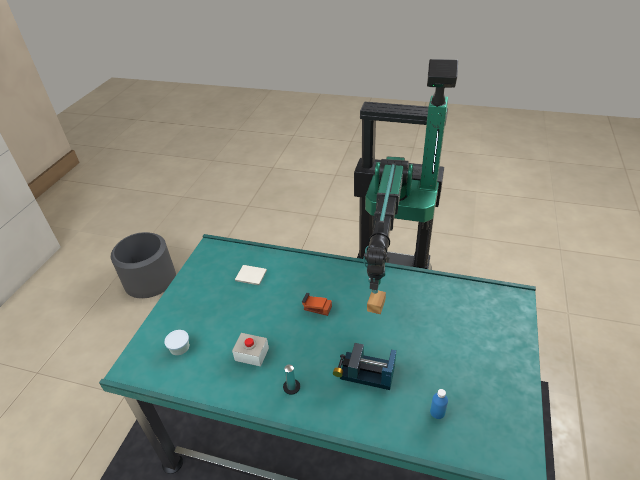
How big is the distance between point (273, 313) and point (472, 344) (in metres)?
0.82

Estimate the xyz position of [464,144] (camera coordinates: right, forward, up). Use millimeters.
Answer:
(1367, 4598, 903)

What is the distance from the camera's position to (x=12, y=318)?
10.513ft

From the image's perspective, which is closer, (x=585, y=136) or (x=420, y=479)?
(x=420, y=479)

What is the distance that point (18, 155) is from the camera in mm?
4043

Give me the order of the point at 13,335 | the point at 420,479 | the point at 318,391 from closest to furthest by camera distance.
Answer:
the point at 318,391 → the point at 420,479 → the point at 13,335

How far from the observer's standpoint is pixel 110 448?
2.50 metres

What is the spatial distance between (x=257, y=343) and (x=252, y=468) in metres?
0.74

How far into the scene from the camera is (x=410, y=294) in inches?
83.82

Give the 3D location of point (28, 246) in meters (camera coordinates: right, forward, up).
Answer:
(-2.062, 3.439, -0.046)

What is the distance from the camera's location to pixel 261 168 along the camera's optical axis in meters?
4.45

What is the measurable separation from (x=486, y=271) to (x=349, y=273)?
4.839 feet

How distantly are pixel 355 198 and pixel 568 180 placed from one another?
1.80m

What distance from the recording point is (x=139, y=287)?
3.22 meters

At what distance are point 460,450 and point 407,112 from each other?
5.084 feet

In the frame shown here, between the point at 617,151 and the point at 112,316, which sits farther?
the point at 617,151

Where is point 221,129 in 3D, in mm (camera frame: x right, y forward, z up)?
(-1024, 5053, 1148)

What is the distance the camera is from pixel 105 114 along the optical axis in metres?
5.45

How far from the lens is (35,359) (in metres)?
2.94

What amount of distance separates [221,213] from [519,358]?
270.7 cm

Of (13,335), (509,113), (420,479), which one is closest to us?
(420,479)

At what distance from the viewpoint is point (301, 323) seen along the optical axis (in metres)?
2.04

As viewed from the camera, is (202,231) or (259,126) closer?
(202,231)
